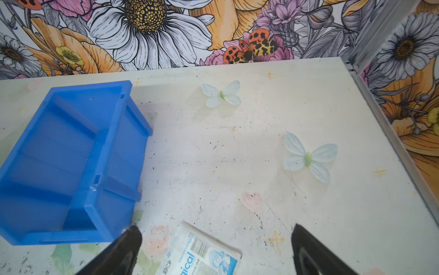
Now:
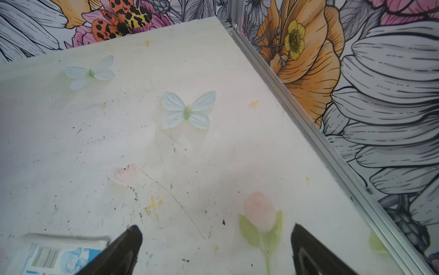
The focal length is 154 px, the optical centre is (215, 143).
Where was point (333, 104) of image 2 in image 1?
out of view
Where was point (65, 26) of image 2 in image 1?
[207, 48]
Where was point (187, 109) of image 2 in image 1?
[307, 156]
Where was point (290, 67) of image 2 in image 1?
[426, 139]
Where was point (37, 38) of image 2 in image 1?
[184, 54]
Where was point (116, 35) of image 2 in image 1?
[240, 59]
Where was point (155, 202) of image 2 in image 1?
[277, 237]
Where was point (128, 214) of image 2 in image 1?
[255, 238]
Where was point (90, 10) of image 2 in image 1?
[232, 39]
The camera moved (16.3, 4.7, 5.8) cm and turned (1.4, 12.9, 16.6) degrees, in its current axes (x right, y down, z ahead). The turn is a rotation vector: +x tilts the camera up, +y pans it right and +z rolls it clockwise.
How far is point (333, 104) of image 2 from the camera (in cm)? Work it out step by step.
Match in image 1: out of view, so can't triangulate
Depth by eye ≈ 27.1 cm
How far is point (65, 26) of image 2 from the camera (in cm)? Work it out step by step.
Match in image 1: (207, 48)
Lens distortion: small, but non-square pixels can throw off triangulation
Depth by eye ≈ 36.1 cm
